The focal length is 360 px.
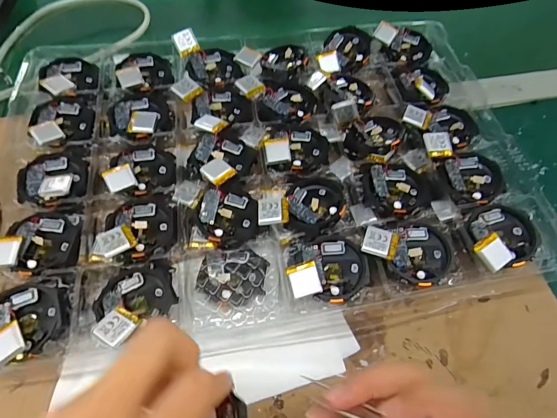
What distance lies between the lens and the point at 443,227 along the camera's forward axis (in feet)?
0.943

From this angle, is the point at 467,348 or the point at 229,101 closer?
the point at 467,348

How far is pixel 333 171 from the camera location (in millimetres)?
323

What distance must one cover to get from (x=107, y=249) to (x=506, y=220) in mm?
302

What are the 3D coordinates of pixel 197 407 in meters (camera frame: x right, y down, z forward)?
(-0.035, 0.086, 0.159)

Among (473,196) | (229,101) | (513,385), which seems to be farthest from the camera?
(229,101)

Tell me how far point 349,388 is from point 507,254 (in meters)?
0.157

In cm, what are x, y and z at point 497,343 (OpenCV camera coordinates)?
(16.2, 10.0, 26.5)

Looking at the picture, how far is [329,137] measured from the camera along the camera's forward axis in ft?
1.105

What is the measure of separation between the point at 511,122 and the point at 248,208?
0.302m

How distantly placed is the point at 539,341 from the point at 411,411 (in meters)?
0.169

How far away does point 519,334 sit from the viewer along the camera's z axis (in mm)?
268

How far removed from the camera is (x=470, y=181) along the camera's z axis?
299 millimetres

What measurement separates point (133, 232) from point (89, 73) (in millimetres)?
191

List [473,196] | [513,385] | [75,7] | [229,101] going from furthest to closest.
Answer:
[75,7] → [229,101] → [473,196] → [513,385]

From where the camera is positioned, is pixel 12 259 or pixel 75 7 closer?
pixel 12 259

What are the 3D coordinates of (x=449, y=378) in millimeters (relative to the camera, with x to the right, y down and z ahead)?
(122, 120, 256)

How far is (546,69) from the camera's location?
16.20 inches

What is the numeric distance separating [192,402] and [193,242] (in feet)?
0.473

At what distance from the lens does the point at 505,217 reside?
0.915 feet

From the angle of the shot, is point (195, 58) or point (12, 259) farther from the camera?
point (195, 58)

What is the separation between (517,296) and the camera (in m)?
0.282

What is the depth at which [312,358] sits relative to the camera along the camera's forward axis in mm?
269
